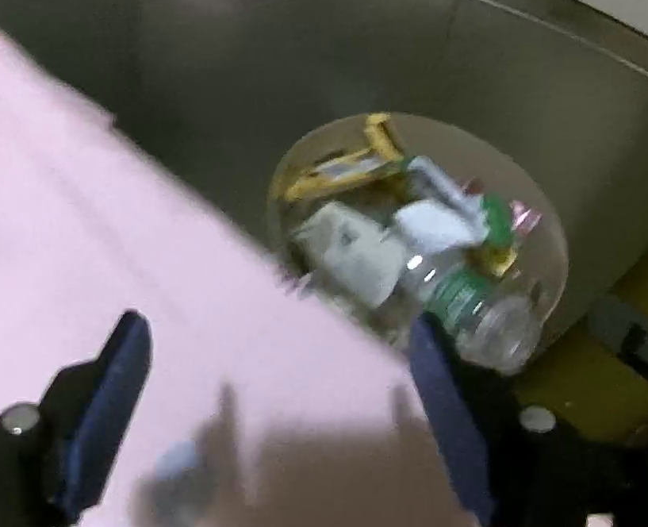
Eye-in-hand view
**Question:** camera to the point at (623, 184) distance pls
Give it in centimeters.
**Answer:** It's about 49 cm away.

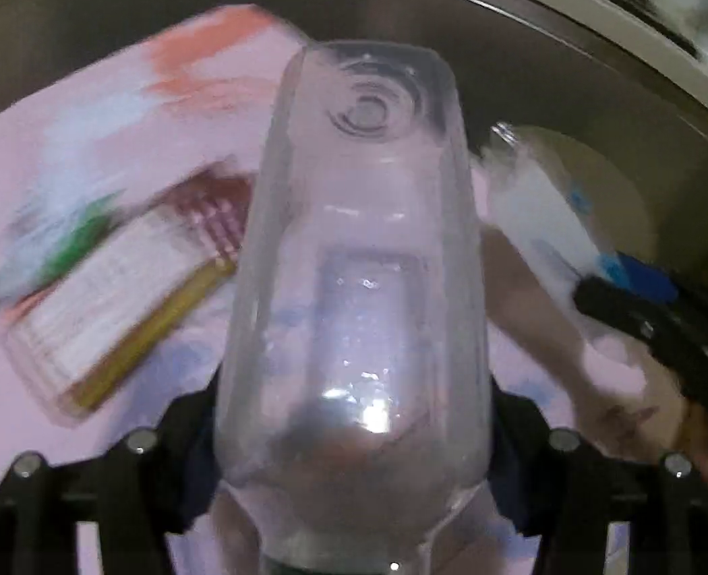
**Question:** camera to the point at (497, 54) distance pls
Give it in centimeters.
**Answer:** It's about 49 cm away.

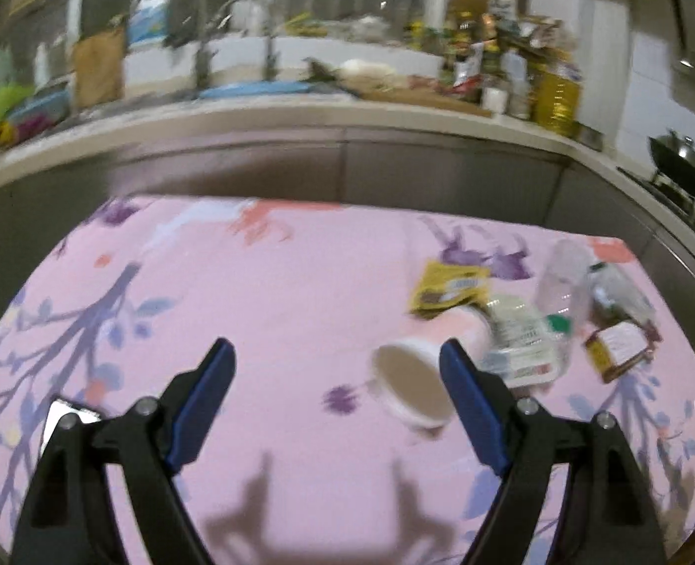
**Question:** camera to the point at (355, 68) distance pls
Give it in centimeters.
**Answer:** It's about 71 cm away.

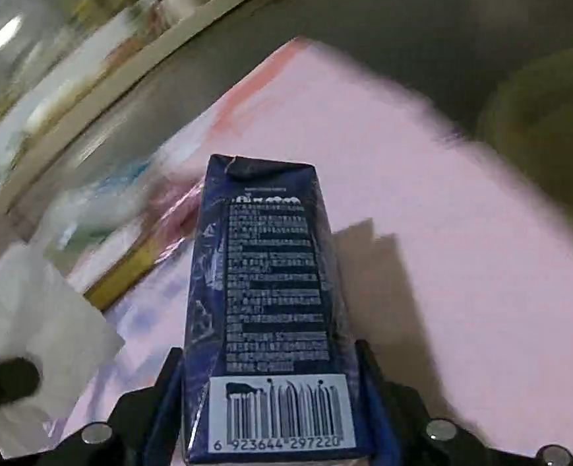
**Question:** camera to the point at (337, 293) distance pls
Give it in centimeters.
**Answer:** It's about 11 cm away.

